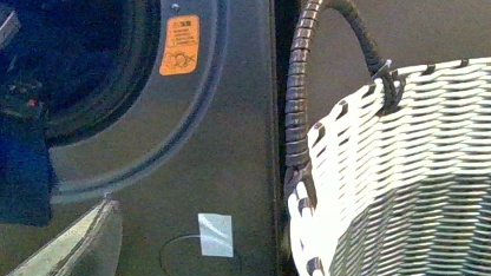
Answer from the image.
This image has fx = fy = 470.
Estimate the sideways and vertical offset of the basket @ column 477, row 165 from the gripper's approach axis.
Right: 0.192 meters, then down: 0.205 meters
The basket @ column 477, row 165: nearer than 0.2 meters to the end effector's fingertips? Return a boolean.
False
